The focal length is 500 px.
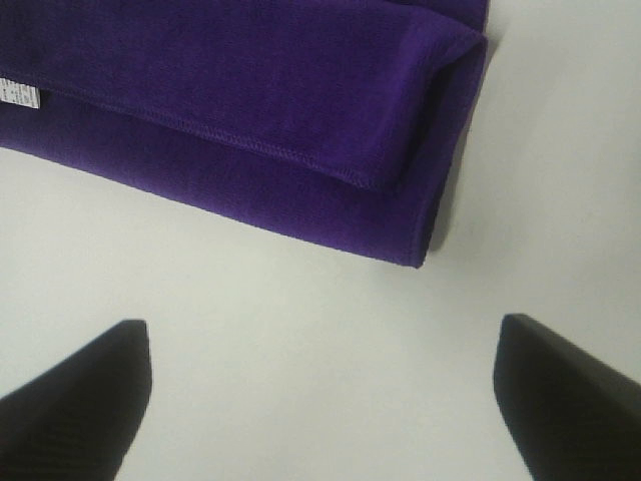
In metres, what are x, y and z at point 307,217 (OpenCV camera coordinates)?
(-0.005, -0.002, 0.210)

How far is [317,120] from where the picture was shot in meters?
0.203

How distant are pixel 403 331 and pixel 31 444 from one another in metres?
0.164

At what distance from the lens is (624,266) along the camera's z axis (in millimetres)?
191

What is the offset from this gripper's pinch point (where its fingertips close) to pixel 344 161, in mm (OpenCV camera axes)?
(9, -56, 79)

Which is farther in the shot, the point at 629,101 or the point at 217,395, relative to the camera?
the point at 217,395

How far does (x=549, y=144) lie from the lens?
19.5cm

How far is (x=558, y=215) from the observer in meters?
0.196

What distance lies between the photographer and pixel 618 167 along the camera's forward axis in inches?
7.43

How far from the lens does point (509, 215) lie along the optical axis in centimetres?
20.1

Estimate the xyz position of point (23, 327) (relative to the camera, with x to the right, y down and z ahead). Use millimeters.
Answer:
(-163, 57, 278)

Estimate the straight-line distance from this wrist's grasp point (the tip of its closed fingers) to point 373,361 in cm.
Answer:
10.8

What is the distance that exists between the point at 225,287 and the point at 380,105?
11.2 cm

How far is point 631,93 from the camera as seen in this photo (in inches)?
7.30

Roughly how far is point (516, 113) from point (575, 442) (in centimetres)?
13.9

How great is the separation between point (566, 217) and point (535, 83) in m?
0.053

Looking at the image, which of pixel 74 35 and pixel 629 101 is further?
pixel 74 35

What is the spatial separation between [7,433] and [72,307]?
0.698ft

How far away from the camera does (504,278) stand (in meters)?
0.203

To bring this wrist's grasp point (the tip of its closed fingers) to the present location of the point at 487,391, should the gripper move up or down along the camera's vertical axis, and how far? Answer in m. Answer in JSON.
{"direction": "down", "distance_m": 0.038}

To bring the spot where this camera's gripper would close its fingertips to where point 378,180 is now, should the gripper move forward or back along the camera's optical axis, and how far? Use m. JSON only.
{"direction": "forward", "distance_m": 0.076}

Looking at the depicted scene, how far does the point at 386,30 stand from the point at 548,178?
0.085 m

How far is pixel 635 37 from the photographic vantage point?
0.184m

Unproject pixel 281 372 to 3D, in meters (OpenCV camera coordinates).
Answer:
(-0.018, 0.070, 0.235)
